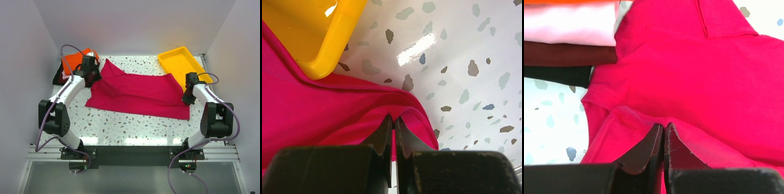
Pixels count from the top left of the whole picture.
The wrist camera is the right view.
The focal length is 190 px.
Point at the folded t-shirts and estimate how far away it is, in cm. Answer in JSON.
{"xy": [565, 23], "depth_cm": 18.2}
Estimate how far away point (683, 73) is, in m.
0.288
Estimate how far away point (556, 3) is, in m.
0.171
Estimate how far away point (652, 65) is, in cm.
27.2
